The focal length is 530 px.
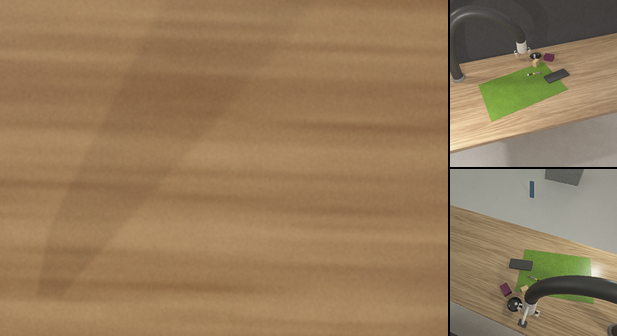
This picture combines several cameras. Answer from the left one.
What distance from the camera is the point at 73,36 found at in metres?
0.108

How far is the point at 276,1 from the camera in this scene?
111 millimetres

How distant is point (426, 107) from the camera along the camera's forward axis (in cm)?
11.5

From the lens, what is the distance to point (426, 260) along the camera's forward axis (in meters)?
0.119

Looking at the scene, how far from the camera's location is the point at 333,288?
11.8cm

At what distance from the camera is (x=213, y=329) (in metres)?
0.117
